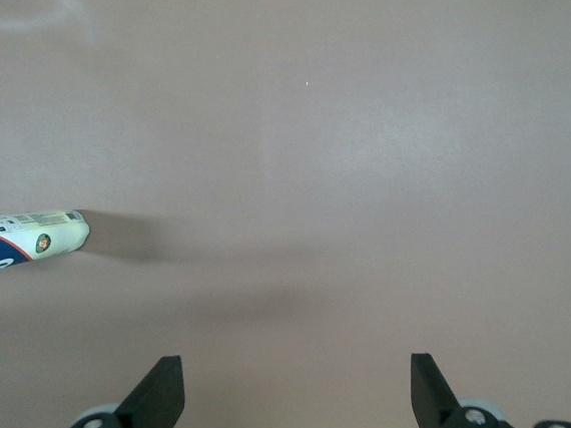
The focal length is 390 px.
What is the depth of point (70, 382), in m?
0.701
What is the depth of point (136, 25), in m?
0.641
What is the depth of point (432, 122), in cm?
64.2
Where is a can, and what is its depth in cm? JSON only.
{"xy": [32, 236], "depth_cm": 53.9}
